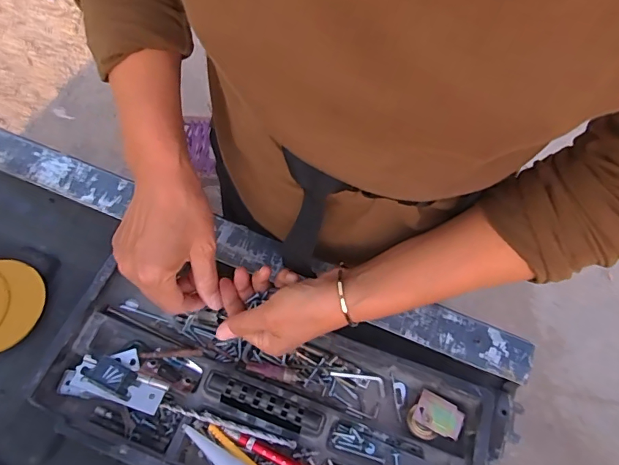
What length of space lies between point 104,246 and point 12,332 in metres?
0.13

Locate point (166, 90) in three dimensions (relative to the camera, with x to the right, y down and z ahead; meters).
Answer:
(-0.116, -0.114, 0.362)

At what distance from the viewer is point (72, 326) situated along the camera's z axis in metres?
0.43

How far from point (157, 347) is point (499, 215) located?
354 millimetres

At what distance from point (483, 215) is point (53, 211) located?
490 mm

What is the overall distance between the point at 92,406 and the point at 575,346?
1.38 m

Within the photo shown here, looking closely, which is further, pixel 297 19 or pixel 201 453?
pixel 201 453

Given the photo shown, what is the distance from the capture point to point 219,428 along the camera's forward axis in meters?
0.42

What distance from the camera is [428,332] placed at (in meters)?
0.49

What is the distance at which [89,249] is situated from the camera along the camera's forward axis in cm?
53.1

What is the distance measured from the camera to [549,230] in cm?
31.4

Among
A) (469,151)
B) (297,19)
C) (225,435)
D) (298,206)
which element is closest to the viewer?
(297,19)

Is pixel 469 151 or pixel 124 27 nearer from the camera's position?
pixel 469 151

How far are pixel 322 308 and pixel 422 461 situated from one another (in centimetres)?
20.1

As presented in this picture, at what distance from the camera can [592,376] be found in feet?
4.26

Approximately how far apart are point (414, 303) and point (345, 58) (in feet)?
0.69

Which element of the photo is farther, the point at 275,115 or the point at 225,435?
the point at 225,435

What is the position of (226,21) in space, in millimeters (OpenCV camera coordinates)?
(-43, -109, 234)

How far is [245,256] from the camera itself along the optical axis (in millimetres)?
511

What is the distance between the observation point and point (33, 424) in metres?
0.43

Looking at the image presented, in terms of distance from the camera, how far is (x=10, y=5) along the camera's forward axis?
5.701 feet

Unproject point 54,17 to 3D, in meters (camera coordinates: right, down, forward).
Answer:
(-0.965, -0.810, 1.696)

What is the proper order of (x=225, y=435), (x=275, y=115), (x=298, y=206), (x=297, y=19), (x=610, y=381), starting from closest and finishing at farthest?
1. (x=297, y=19)
2. (x=275, y=115)
3. (x=298, y=206)
4. (x=225, y=435)
5. (x=610, y=381)
